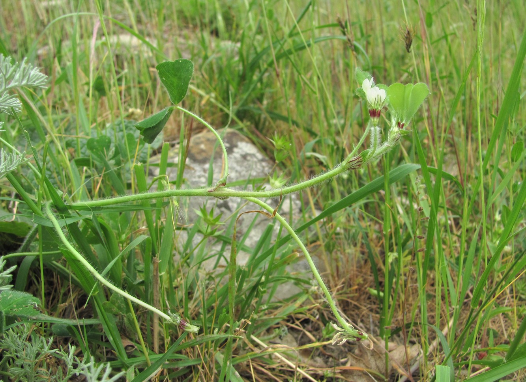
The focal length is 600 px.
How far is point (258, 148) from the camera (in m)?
0.336
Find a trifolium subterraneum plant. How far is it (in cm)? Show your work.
Location: (373, 129)
Endpoints: (76, 203), (407, 132)
Size in pixels = √((407 − 76)² + (203 − 132)²) = 339 px
Physical size ≈ 9.2 cm
Distance from the camera = focal length × physical size / size in pixels = 600 × 9.2 / 339 = 16.3 cm
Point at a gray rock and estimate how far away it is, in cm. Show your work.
Location: (230, 206)
Endpoints: (203, 131), (289, 291)
Size in pixels = √((289 − 203)² + (291 − 131)²) = 182 px
Physical size ≈ 9.0 cm
Distance from the camera = focal length × physical size / size in pixels = 600 × 9.0 / 182 = 29.7 cm
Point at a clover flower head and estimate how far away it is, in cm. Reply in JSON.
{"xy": [347, 335], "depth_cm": 16.5}
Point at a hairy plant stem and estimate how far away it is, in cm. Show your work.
Location: (228, 191)
Endpoints: (70, 205), (365, 163)
Size in pixels = √((365 − 70)² + (205 − 163)²) = 298 px
Physical size ≈ 8.4 cm
Distance from the camera = focal length × physical size / size in pixels = 600 × 8.4 / 298 = 16.9 cm
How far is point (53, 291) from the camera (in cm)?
20.9
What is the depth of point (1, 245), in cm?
21.3
